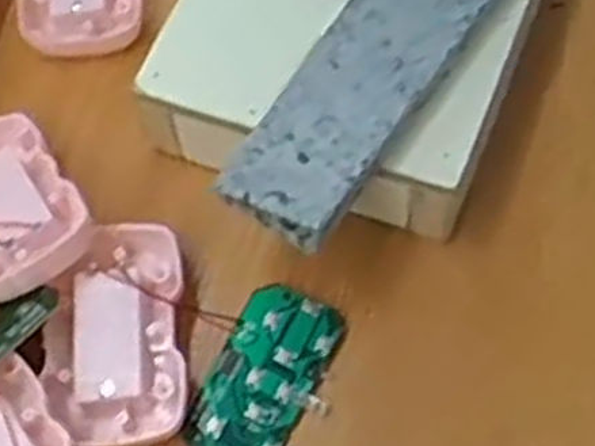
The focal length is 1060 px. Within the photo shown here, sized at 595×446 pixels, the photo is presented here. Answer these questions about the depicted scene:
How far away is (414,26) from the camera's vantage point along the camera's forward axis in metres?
0.408

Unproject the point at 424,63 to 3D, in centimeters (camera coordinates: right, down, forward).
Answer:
(4.8, -6.0, 40.3)

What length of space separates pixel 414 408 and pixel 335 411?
30 mm

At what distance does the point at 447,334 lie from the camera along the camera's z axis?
16.22 inches

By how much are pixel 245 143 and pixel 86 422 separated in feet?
0.403

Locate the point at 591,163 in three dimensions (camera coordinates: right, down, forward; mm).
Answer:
(125, -25, 455)

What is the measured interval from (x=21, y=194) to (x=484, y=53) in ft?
0.631

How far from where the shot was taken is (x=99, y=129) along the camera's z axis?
0.475m

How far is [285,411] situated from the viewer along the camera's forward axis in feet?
1.309

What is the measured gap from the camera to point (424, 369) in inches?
15.96

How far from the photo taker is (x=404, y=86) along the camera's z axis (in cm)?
40.1

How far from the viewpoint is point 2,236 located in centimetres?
41.1

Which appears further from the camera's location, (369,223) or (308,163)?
(369,223)

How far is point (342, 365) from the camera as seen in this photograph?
0.407 m

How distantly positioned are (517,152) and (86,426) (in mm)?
214

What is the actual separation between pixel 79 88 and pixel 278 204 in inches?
5.78

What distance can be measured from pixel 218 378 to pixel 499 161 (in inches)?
6.02

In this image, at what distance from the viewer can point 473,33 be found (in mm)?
417

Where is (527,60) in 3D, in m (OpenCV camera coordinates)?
(0.103, -0.073, 0.481)

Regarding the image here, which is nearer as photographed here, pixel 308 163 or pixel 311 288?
pixel 308 163
